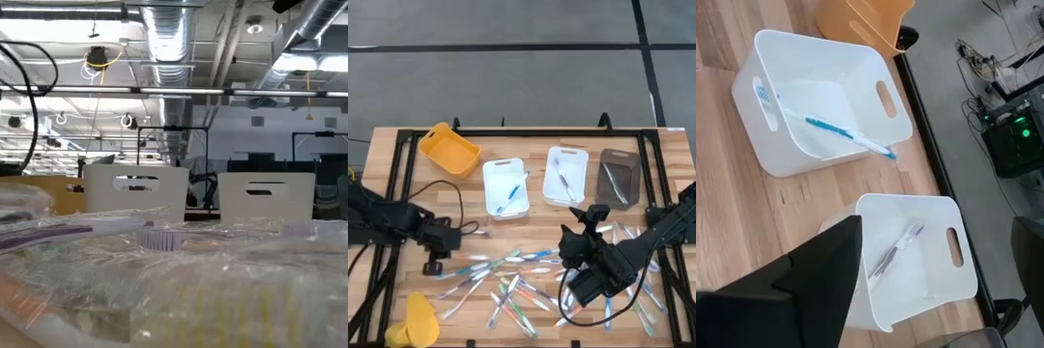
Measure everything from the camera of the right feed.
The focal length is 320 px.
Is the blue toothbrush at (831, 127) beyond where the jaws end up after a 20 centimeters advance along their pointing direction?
Yep

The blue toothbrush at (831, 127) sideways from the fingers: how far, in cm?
left by 10.4

